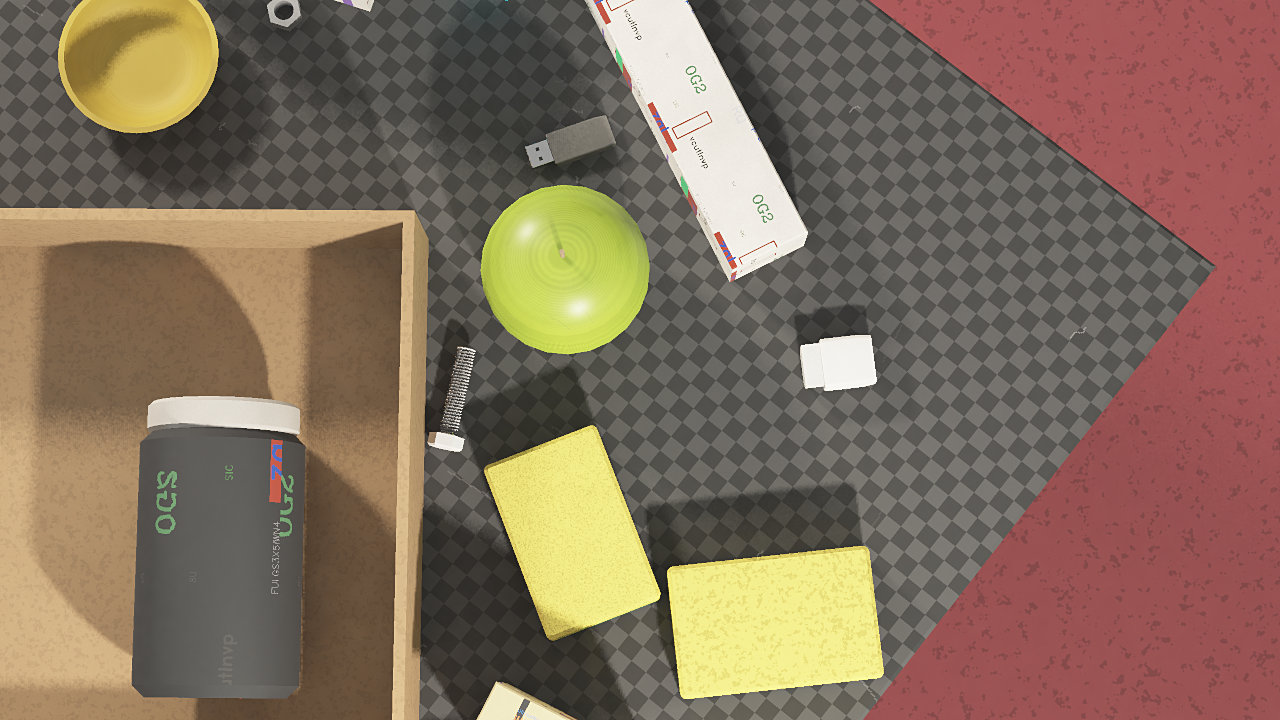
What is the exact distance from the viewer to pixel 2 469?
4.090 ft

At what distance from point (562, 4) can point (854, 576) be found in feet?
1.099

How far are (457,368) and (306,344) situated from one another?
0.080 metres

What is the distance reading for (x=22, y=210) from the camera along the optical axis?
1.192m

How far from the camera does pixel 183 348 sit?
1.255 meters

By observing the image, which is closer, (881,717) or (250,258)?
(250,258)

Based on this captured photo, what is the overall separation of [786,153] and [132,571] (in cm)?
39.6

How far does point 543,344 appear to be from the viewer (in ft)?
3.962

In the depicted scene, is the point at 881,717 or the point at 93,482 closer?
the point at 93,482

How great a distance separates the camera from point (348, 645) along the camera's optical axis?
4.047 ft

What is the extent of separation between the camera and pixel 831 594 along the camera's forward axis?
3.961 feet

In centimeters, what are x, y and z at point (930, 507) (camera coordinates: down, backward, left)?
(7.5, -124.4, -14.7)

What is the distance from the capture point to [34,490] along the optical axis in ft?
4.085

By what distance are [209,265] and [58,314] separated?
0.266 ft

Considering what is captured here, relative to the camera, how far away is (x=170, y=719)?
1.229 meters

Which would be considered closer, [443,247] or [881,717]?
[443,247]

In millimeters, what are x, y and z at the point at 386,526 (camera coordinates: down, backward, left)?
(84, -1242, 128)
